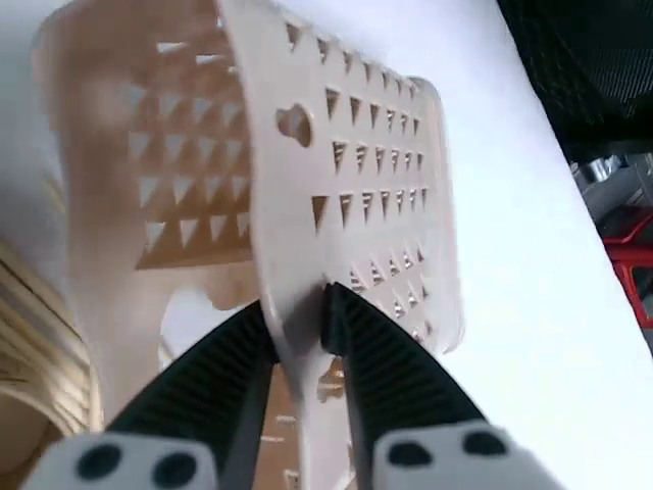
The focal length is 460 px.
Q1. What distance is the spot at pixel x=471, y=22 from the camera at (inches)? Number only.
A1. 13.3

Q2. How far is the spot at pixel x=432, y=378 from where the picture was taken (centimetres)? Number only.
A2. 9.6

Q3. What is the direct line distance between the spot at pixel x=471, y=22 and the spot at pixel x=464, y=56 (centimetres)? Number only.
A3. 2.7

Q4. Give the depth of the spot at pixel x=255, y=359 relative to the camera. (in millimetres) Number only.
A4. 106

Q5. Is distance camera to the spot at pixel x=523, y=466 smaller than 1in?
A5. No.

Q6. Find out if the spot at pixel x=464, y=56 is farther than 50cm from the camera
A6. No.

